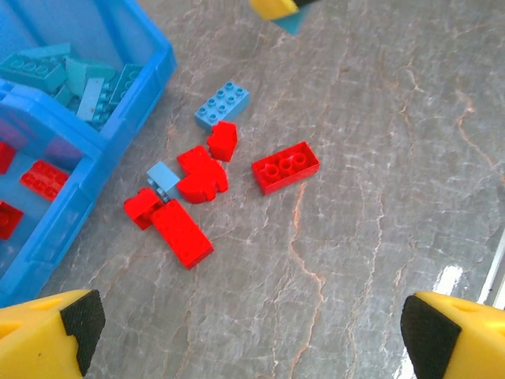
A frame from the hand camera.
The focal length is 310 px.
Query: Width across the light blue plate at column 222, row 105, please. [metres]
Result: 0.036
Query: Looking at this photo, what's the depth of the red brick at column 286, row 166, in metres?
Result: 0.324
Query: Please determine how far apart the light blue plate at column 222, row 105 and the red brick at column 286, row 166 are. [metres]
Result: 0.106
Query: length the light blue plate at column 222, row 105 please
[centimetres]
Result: 6.8
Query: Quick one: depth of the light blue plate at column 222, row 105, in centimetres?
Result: 35.6
